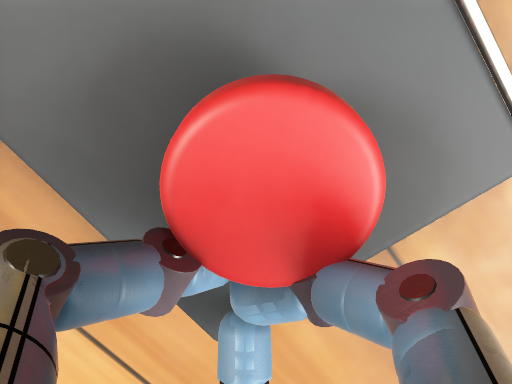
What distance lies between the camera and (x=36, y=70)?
0.12 m

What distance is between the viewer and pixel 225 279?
11.7 cm

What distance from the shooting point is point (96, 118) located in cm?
12.1

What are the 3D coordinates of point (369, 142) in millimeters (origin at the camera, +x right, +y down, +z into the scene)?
(25, -11, 90)

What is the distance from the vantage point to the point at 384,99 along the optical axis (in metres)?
0.12

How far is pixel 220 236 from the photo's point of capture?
0.325 ft

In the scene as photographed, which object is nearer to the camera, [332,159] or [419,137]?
[332,159]

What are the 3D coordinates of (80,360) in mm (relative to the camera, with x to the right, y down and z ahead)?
(-87, 84, 203)

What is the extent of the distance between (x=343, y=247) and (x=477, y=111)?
6.1 centimetres

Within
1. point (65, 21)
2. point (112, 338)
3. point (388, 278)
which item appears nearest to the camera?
point (388, 278)

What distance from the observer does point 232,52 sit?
11.3 centimetres

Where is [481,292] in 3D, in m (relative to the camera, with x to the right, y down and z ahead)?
(0.102, 0.045, 0.184)

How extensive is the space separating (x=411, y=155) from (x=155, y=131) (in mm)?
79

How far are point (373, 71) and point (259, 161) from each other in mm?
49

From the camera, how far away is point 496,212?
16.6 centimetres

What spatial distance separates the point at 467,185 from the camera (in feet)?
0.43

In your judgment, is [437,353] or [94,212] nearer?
[437,353]

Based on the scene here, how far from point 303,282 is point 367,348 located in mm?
117

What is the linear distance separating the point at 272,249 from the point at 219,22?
0.204 feet

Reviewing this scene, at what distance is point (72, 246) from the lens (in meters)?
0.09

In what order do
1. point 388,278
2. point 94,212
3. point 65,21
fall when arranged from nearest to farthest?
point 388,278
point 65,21
point 94,212

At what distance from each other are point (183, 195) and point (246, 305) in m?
0.04
